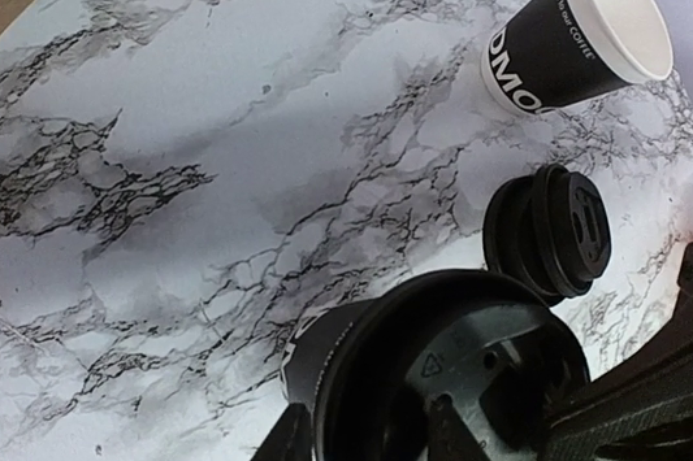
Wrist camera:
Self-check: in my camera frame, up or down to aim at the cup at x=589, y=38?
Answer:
Shift up, then it points at the cup at x=589, y=38.
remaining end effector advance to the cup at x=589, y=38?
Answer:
0.154 m or so.
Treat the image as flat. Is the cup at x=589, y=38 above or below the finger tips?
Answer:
In the image, the cup at x=589, y=38 is above the finger tips.
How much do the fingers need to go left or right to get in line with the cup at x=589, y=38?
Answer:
Looks like 0.116 m right.
